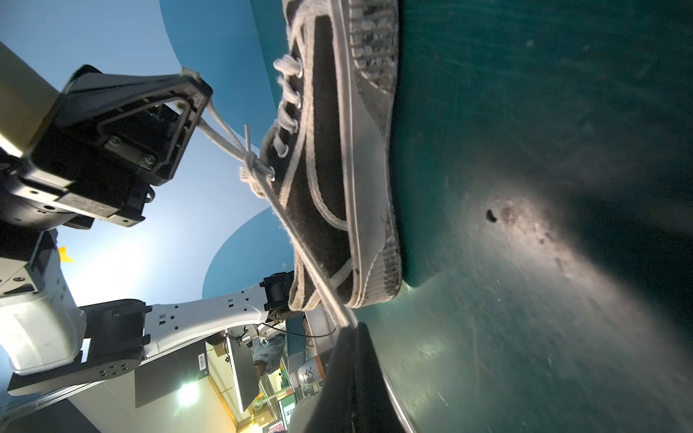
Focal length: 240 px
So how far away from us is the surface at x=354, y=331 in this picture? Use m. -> 0.087 m
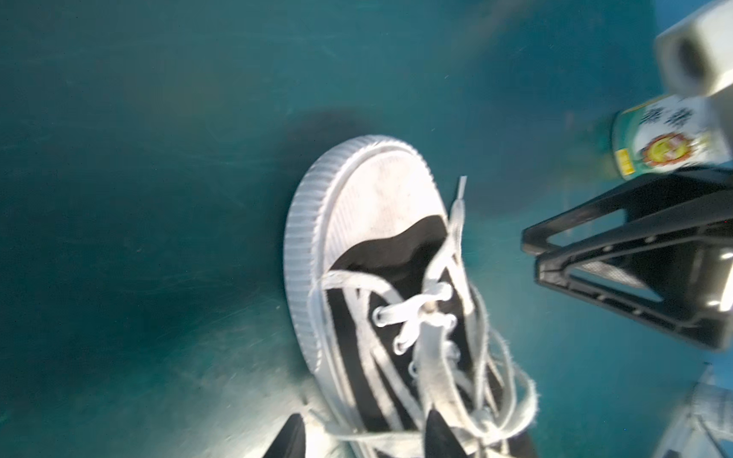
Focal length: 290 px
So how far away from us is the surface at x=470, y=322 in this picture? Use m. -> 0.149 m
